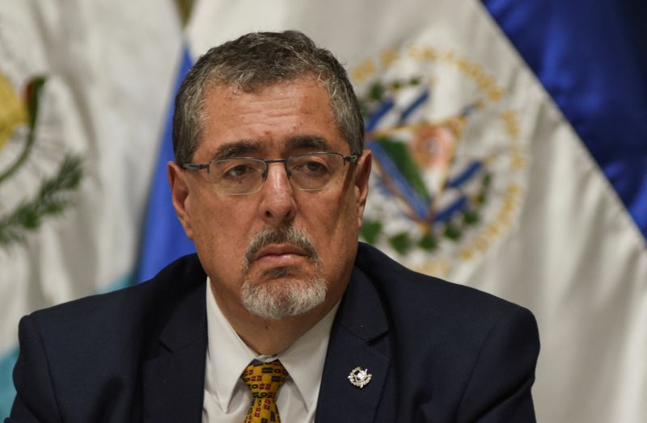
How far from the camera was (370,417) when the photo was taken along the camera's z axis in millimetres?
3996

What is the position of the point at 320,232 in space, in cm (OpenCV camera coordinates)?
(-1, 5, 396)

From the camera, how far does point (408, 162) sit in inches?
260

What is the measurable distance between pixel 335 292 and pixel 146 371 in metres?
0.49

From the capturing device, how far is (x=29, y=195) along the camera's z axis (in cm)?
671

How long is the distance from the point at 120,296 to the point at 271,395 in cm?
63

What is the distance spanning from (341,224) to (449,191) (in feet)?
8.41

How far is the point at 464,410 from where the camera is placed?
3.89m

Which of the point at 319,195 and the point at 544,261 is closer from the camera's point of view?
the point at 319,195

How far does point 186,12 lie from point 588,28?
1693mm

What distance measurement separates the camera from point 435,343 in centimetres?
412

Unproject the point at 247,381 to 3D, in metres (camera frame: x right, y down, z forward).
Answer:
(-0.18, 0.39, 4.21)

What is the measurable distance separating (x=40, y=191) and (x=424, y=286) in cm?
261

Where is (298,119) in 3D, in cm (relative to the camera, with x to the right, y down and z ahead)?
(-6, -20, 396)

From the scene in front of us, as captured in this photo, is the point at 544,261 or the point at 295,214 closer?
the point at 295,214

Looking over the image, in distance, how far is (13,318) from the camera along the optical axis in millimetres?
6660

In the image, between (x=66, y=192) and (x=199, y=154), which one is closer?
(x=199, y=154)

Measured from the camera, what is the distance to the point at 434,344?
412cm

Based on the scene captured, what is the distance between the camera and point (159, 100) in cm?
694

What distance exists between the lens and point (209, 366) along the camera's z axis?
14.4ft

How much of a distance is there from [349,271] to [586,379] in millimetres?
2238
